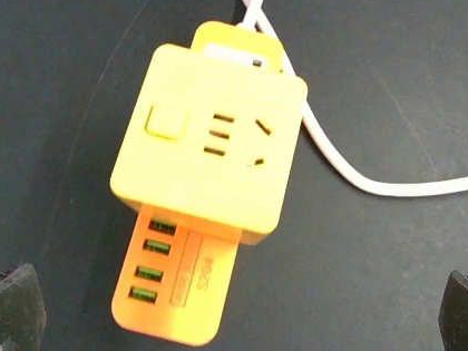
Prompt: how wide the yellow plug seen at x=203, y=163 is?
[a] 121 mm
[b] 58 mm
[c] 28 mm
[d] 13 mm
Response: b

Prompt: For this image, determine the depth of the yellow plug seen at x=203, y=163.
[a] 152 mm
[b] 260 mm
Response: a

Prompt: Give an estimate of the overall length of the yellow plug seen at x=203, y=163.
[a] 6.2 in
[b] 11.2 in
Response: a

